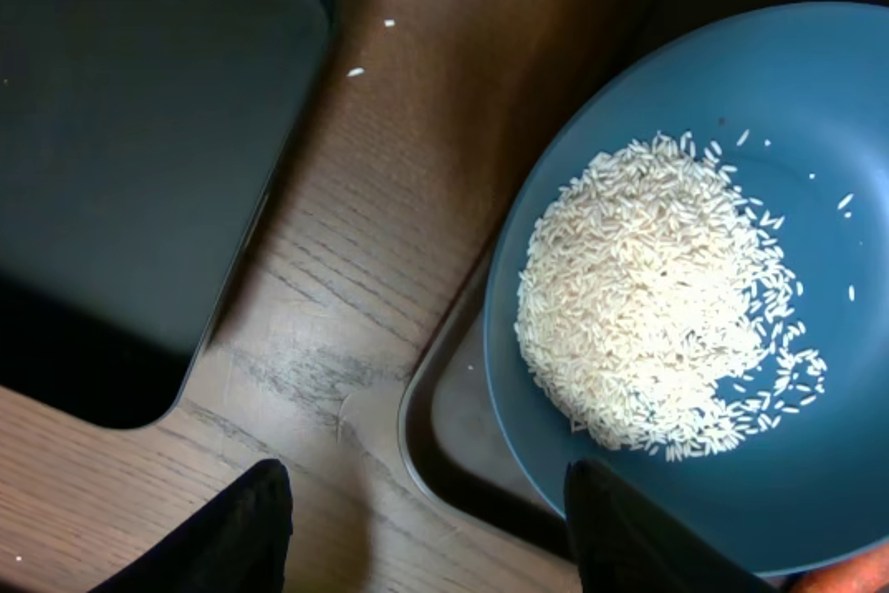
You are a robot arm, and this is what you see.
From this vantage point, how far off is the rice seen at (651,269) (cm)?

21.6cm

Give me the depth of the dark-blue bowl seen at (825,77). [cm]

18.7cm

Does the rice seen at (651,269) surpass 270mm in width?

no

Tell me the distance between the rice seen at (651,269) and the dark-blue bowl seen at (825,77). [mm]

88mm

